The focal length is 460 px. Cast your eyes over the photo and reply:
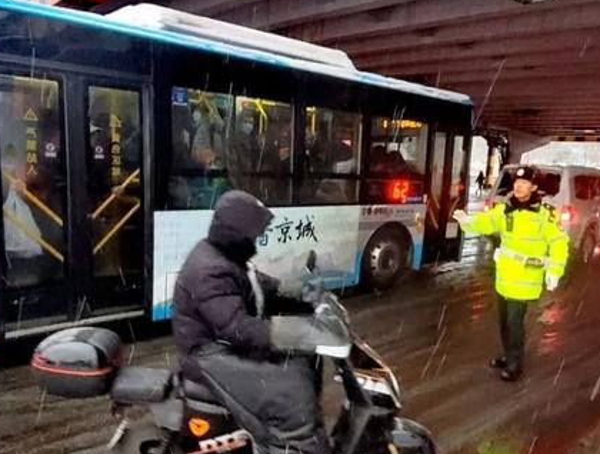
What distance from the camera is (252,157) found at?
5666mm

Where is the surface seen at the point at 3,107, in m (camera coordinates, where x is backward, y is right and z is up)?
(-4.25, -2.71, 1.12)

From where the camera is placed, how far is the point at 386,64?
1198 centimetres

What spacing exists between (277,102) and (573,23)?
491cm

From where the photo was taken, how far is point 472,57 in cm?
1005

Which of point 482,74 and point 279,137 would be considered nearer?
point 279,137

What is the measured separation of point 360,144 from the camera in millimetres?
6682

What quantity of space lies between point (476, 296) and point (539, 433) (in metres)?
3.88

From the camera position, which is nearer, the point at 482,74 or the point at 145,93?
the point at 145,93

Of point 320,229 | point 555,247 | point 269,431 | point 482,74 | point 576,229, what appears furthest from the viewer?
point 482,74

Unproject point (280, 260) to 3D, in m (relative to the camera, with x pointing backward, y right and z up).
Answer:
(-6.03, -0.24, -0.40)

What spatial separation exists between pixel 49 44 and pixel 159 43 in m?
1.05

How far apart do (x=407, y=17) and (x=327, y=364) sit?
6122 mm

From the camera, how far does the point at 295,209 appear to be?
609 cm

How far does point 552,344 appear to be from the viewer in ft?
18.5

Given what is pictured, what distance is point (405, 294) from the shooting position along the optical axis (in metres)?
7.42

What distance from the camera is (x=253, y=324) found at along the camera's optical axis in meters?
2.43

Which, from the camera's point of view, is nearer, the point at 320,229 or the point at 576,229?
the point at 320,229

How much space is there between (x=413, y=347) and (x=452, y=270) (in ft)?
13.7

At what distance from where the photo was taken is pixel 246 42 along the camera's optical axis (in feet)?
18.4

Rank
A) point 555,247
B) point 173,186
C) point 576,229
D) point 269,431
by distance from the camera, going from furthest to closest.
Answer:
1. point 576,229
2. point 173,186
3. point 555,247
4. point 269,431

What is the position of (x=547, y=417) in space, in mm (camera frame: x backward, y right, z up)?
(-4006, 2116, -1598)

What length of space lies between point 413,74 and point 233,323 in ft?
40.1
